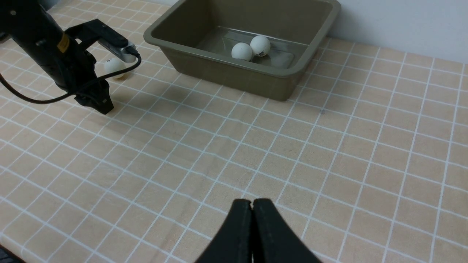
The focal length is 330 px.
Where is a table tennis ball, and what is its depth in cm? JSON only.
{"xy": [260, 45], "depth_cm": 63.4}
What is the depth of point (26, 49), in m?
0.41
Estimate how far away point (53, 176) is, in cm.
52.7
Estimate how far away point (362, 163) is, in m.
0.48
